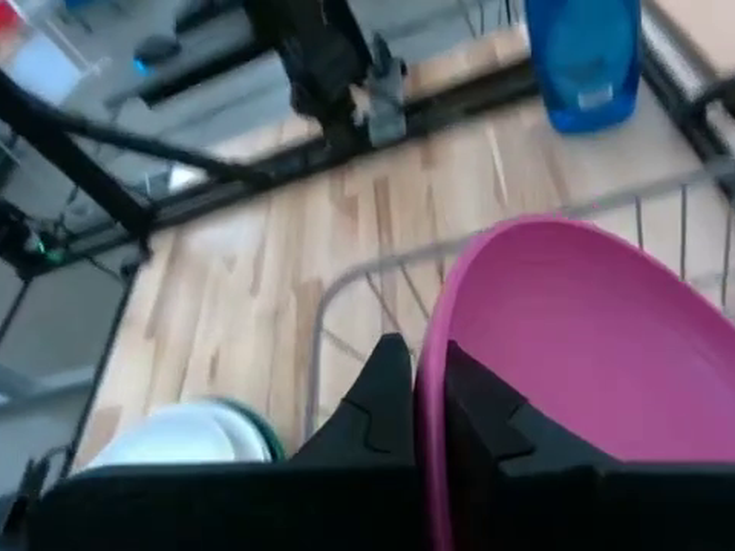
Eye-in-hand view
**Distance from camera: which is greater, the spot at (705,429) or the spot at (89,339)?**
The spot at (89,339)

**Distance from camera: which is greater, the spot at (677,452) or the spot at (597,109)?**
The spot at (597,109)

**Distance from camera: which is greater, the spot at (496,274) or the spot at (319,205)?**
The spot at (319,205)

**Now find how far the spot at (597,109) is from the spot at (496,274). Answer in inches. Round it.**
18 inches

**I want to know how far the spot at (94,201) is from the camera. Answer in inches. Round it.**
29 inches

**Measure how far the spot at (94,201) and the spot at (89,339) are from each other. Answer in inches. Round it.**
62 inches

